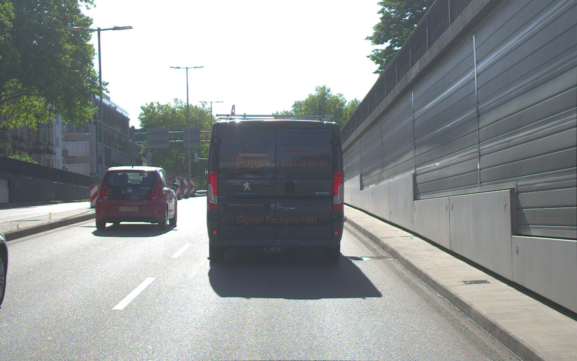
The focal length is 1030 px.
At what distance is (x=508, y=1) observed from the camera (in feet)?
36.9

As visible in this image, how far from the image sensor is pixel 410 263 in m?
15.4

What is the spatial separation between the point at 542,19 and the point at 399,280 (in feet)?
15.4

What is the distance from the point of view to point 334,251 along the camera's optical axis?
14.7 metres

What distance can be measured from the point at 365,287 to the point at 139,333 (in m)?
4.41

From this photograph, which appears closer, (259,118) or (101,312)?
(101,312)

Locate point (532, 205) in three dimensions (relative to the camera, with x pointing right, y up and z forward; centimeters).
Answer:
(256, -30, 1073)

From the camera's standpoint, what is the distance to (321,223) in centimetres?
1465

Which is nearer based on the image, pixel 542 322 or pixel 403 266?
pixel 542 322

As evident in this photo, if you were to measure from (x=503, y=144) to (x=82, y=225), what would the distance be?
15.3 m

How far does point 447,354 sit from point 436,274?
490 centimetres

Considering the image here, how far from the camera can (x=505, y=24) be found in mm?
11789

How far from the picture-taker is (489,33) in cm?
1269

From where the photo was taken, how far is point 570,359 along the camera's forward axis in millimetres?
7414

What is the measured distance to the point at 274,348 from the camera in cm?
859

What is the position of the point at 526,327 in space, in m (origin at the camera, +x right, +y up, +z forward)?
(2.08, -1.29, 8.91)

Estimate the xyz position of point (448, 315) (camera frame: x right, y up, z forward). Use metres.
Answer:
(1.66, -1.41, 10.56)

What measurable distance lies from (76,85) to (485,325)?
232 feet

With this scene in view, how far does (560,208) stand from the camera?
9608mm

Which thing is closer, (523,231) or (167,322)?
(167,322)

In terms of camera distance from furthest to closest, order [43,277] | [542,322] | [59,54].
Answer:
[59,54] → [43,277] → [542,322]

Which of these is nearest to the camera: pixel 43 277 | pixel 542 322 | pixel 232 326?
pixel 542 322

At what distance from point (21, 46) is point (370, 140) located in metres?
34.8
